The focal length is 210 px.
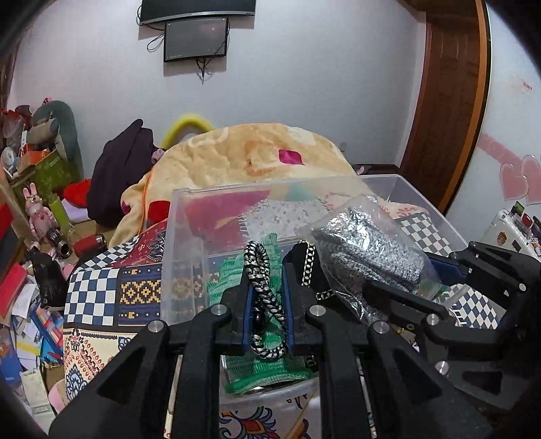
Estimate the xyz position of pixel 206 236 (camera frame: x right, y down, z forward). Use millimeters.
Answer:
(-65, 19, 202)

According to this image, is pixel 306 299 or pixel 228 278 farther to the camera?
pixel 228 278

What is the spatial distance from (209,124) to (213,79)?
0.326 metres

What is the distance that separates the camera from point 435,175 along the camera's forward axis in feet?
5.025

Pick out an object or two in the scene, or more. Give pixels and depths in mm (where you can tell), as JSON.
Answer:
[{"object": "patterned patchwork bedspread", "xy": [101, 290], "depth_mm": 157}, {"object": "wooden door", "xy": [446, 101]}, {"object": "bag", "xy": [365, 250], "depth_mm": 115}, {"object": "dark garment", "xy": [122, 169], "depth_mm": 555}, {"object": "heaped yellow blanket", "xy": [254, 159], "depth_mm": 644}, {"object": "clear plastic bin", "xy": [183, 236]}]

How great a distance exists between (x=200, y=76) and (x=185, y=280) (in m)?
1.402

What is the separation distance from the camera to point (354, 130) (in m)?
1.671

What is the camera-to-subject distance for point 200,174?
0.602 meters

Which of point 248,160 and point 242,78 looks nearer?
point 248,160

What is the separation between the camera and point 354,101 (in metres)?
1.484

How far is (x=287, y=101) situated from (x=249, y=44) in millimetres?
529

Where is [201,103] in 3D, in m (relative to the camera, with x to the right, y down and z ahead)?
(-0.471, -0.770, 1.192)

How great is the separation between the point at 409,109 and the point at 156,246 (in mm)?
2488

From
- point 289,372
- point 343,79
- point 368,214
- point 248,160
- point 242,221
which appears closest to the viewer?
point 289,372

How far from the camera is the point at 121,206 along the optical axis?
500 mm

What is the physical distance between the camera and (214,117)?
128.5 centimetres

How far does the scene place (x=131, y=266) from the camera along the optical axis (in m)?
0.188

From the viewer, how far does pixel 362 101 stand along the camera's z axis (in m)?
1.493
